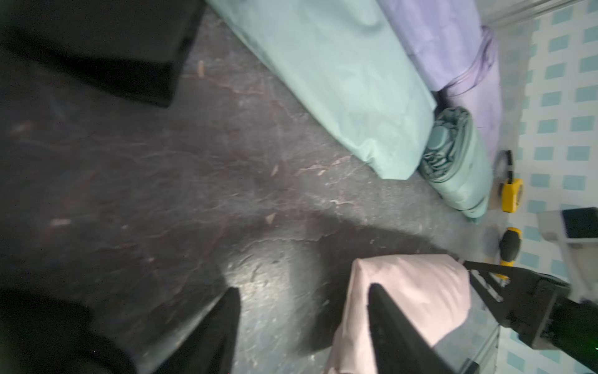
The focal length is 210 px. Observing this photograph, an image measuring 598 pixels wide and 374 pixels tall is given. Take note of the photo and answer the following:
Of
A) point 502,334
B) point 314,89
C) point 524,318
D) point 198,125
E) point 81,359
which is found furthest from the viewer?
point 502,334

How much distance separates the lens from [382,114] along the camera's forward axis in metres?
0.15

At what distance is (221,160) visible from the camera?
0.313 feet

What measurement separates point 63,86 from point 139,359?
9.6 centimetres

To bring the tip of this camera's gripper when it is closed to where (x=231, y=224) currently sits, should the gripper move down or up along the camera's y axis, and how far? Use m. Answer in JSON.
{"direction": "up", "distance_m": 0.031}

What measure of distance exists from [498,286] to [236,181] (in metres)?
0.35

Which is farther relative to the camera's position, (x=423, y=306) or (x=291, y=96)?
(x=423, y=306)

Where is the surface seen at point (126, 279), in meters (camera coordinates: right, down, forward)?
(-0.066, 0.034, 0.079)

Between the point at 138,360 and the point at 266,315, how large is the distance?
56 mm

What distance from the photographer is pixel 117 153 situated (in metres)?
0.07

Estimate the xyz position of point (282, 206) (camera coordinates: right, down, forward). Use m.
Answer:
(-0.011, 0.013, 0.117)

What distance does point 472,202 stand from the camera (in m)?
0.23

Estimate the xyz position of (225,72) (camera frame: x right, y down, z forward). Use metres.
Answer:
(-0.034, -0.046, 0.094)

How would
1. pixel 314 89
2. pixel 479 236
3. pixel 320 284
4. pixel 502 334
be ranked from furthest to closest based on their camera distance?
pixel 502 334, pixel 479 236, pixel 320 284, pixel 314 89

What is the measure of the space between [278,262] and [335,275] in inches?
2.02

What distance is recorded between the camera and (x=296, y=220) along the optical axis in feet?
0.41

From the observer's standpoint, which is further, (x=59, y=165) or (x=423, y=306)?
(x=423, y=306)

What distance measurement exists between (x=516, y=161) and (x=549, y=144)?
0.06 metres

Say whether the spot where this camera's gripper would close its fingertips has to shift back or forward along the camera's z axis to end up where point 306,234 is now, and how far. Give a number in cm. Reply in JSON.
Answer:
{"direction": "forward", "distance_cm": 3.4}

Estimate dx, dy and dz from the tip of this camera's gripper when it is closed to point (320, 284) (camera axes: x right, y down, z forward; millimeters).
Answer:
(12, 13, 44)

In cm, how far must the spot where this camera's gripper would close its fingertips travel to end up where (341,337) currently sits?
3.5

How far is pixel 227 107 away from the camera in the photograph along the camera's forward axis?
0.10 meters

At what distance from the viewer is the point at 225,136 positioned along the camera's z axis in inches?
3.77

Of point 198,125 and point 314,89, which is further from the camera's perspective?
point 314,89

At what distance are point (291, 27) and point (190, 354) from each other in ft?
0.42

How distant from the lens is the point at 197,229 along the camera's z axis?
0.302 feet

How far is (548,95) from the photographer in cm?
49.7
